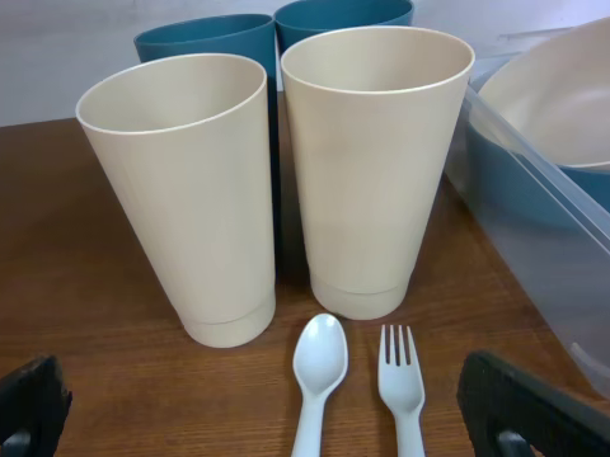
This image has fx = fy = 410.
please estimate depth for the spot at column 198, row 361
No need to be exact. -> 27 cm.
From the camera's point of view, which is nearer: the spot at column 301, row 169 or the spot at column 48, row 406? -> The spot at column 48, row 406.
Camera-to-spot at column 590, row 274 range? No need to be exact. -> 22 cm.
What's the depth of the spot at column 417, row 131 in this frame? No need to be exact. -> 19 cm.
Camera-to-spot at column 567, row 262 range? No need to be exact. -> 24 cm.
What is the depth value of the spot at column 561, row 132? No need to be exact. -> 40 cm.
